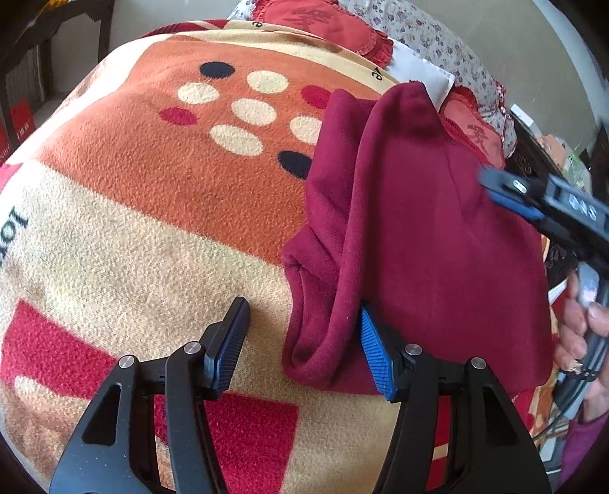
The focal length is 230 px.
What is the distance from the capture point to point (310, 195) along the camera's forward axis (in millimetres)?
145

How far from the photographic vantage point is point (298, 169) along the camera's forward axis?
173 mm

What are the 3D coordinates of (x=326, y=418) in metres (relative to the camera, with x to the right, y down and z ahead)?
(0.014, 0.092, 0.101)

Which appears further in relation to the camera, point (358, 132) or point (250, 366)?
point (358, 132)

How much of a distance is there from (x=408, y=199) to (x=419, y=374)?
0.131 meters

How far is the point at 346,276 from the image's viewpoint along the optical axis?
0.381 feet

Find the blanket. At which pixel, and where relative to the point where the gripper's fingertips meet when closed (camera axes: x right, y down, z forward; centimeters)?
[153, 213], offset (-8.4, -5.5, -1.7)

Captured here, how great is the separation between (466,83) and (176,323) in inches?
43.73

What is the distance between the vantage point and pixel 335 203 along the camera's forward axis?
0.458 feet

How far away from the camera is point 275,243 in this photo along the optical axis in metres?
0.140

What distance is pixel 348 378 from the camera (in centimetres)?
10.6

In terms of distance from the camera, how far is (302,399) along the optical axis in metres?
0.104

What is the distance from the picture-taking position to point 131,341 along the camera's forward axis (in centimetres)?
8.4

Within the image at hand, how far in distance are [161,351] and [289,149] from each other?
0.165 metres

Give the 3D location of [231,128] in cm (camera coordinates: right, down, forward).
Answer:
(-5.4, -9.3, 16.0)

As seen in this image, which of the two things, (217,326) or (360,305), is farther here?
(360,305)

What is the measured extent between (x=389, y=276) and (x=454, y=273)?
0.067m

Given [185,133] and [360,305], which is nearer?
[360,305]

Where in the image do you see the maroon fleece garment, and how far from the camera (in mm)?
[418, 236], 153 mm
